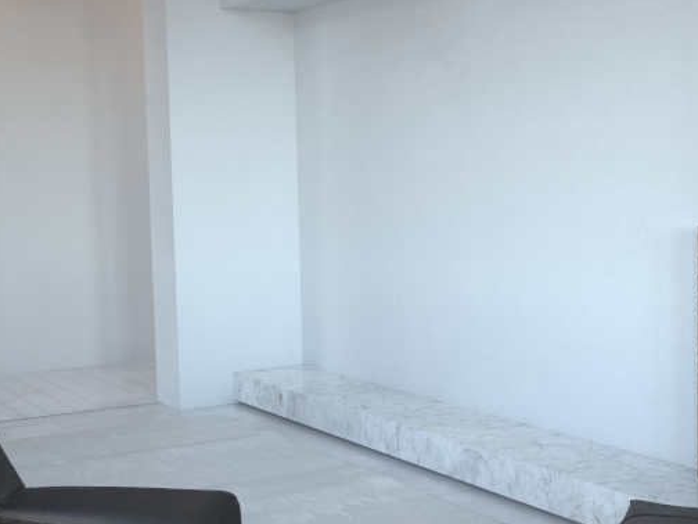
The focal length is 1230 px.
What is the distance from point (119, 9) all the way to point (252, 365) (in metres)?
2.49

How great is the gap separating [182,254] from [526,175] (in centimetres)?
196

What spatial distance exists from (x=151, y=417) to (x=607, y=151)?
8.48 ft

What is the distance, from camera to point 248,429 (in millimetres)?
5339

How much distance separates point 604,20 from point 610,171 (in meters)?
0.50

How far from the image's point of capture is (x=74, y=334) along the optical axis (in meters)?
7.20

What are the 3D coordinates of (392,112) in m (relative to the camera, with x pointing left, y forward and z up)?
(-0.19, 5.28, 0.64)

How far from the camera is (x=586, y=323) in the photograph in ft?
14.0

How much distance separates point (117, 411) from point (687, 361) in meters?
2.98

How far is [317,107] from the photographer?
5862 mm

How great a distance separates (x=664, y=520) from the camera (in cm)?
253

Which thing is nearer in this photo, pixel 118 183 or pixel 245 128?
pixel 245 128

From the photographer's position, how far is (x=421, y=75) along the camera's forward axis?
507cm

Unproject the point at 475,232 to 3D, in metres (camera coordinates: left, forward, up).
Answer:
(-0.50, 4.81, 0.12)

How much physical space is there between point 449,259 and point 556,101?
901 millimetres

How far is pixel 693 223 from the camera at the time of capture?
3.80m

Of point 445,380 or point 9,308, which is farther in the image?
point 9,308

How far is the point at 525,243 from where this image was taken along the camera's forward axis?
4535 millimetres

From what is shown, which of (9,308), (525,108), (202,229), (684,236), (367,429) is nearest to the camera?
(684,236)

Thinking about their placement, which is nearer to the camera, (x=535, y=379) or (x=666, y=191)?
(x=666, y=191)

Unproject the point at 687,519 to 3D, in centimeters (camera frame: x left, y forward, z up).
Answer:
(-70, 254, -53)

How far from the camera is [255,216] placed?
598cm

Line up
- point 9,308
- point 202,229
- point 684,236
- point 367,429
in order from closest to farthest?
point 684,236 < point 367,429 < point 202,229 < point 9,308
